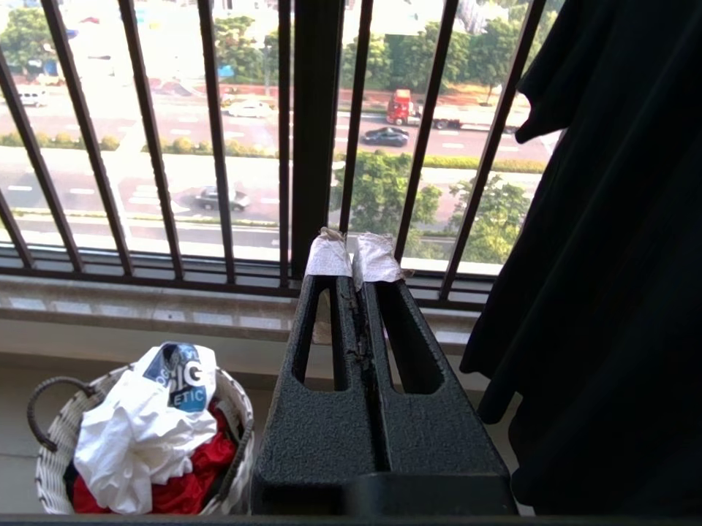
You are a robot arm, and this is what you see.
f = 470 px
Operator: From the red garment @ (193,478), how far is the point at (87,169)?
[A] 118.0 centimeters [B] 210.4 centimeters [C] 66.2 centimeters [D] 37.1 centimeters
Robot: [C]
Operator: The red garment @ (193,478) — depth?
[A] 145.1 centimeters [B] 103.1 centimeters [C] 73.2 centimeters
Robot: [C]
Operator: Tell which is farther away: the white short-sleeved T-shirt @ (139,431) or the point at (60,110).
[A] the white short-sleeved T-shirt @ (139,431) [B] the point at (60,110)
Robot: [B]
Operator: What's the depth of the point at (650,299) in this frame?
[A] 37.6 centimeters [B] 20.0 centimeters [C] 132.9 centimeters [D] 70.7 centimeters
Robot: [A]
